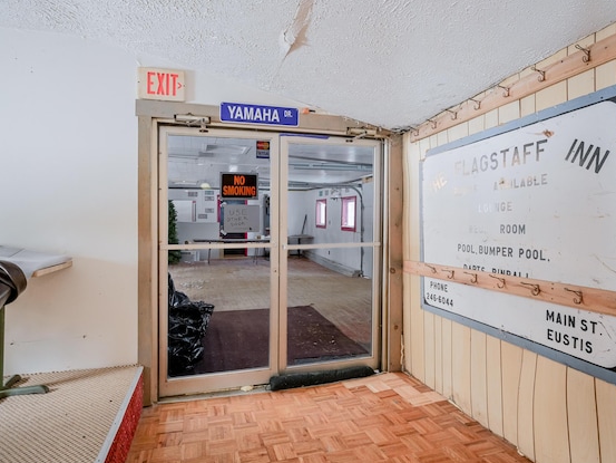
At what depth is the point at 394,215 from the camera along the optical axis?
10.3 ft

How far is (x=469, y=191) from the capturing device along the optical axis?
236 centimetres

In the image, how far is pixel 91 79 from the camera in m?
2.48

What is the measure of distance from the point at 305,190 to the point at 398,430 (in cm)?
1023

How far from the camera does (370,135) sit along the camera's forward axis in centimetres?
309

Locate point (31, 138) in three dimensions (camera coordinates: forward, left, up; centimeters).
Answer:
(239, 190, 64)

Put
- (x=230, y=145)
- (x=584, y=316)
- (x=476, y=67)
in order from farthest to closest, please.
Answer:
1. (x=230, y=145)
2. (x=476, y=67)
3. (x=584, y=316)

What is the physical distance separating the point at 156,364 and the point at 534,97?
3.04 m

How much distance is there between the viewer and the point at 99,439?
5.68ft

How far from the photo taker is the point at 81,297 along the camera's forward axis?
250cm

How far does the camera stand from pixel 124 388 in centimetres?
224

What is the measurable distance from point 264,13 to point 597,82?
5.46 ft

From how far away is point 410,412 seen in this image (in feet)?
8.14

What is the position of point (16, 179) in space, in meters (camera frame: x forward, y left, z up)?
(2.37, 1.99, 0.36)

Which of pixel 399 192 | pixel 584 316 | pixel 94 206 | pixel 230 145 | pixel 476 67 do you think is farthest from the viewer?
pixel 230 145

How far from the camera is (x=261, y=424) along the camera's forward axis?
2314mm

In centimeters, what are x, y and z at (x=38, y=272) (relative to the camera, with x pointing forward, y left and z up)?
(199, 155, -24)

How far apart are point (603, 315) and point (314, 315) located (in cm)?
377

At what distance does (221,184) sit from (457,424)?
2.48 metres

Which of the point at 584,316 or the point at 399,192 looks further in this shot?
the point at 399,192

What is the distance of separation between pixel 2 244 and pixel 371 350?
9.80 feet

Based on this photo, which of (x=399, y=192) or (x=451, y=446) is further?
(x=399, y=192)

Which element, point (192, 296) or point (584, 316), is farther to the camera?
point (192, 296)
